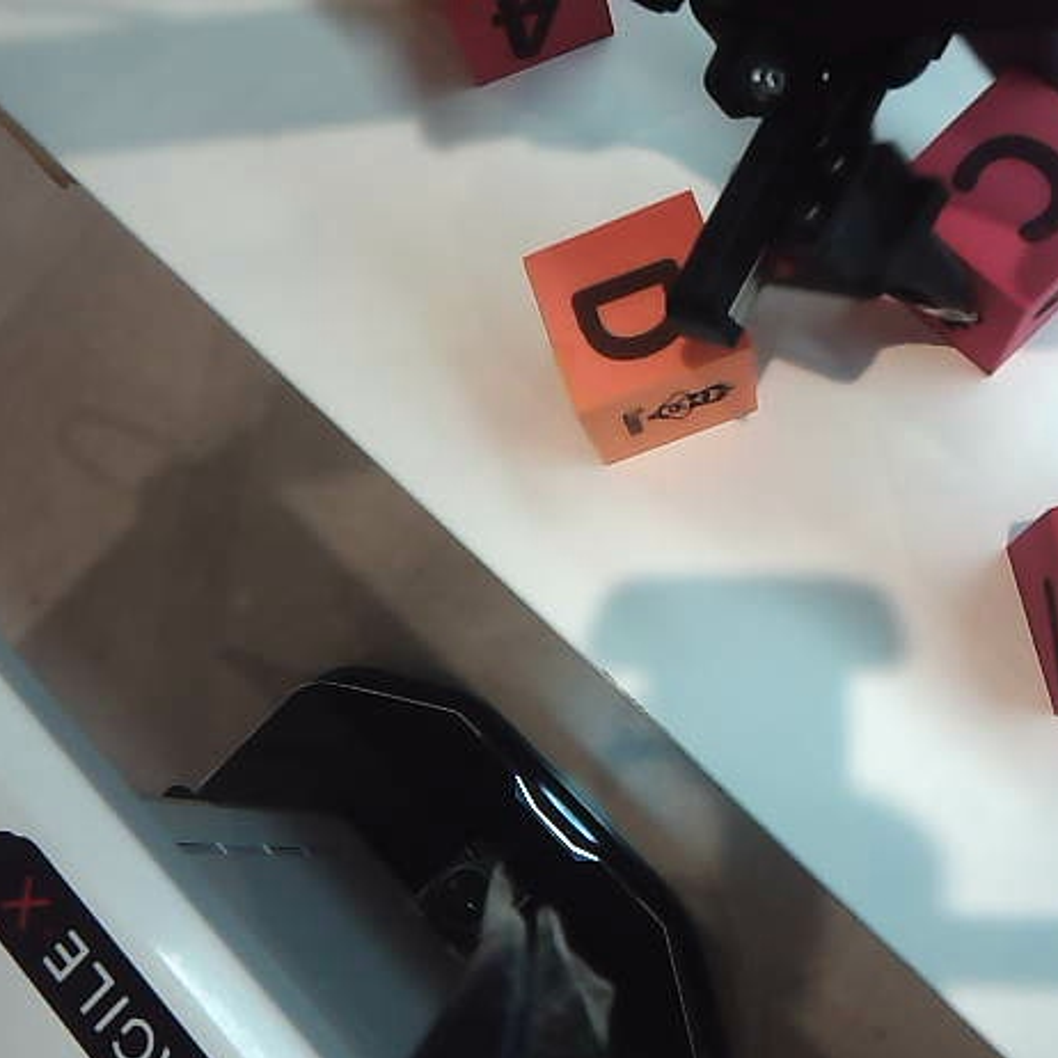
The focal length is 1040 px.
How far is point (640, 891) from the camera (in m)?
0.999
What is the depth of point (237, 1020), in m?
0.319
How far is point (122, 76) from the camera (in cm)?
38.6
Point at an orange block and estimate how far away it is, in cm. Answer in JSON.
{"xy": [644, 388], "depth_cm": 28.1}
